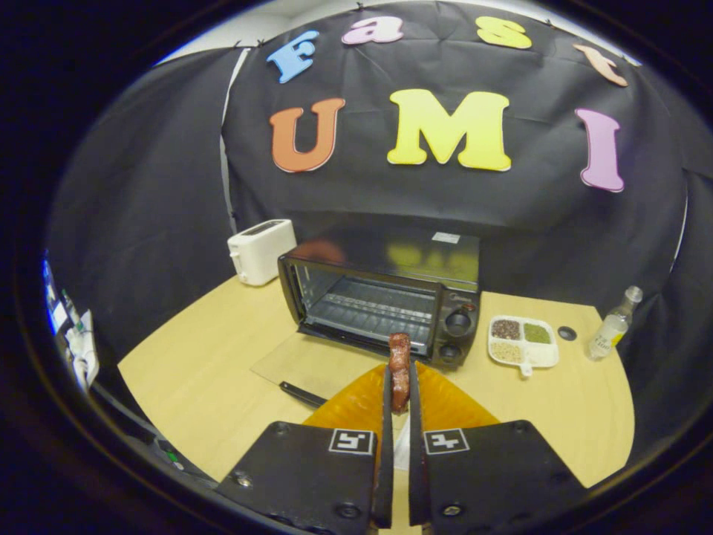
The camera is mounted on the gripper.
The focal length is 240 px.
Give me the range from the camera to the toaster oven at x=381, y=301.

roughly 20.1 inches

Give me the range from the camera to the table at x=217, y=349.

roughly 17.7 inches

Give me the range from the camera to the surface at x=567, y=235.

roughly 18.9 inches

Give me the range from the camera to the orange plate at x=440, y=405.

roughly 3.4 inches

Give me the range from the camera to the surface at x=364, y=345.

roughly 16.4 inches

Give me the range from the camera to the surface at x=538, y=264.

roughly 22.1 inches

